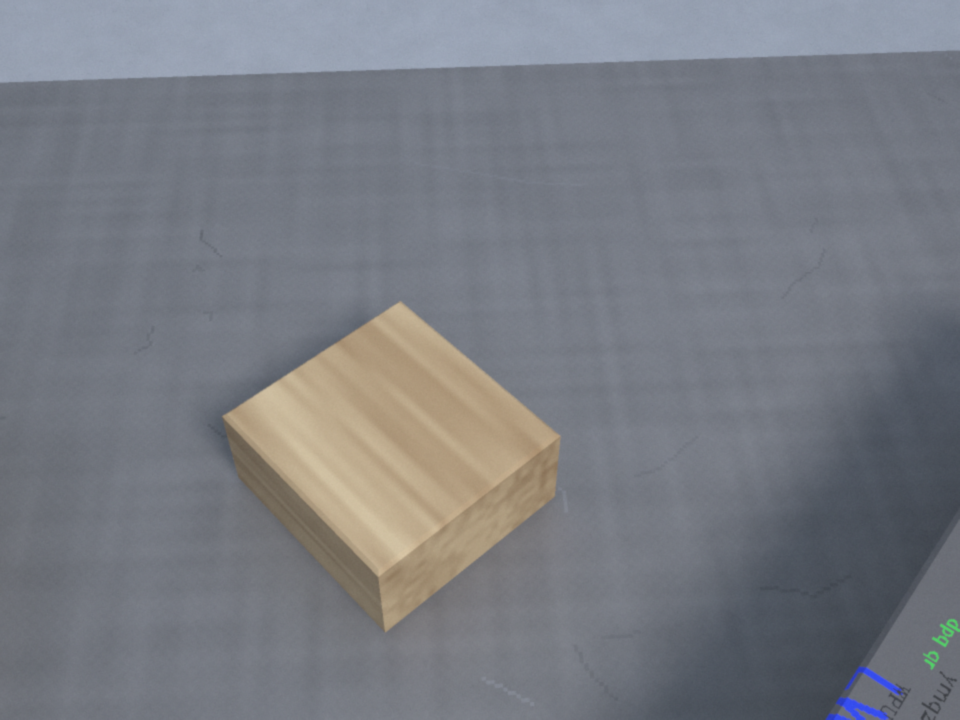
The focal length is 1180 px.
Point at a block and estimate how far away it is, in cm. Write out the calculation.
Pixel: (393, 461)
Edge pixels: (317, 354), (479, 556)
Span in pixels = sqrt((479 - 317)^2 + (556 - 354)^2) = 259 px
Actual span: about 4.6 cm
Distance from the camera = focal length * actual span / span in pixels = 1180 * 4.6 / 259 = 21.0 cm
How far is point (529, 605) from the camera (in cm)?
20.1
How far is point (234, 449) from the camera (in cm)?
20.8
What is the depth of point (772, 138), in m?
0.280
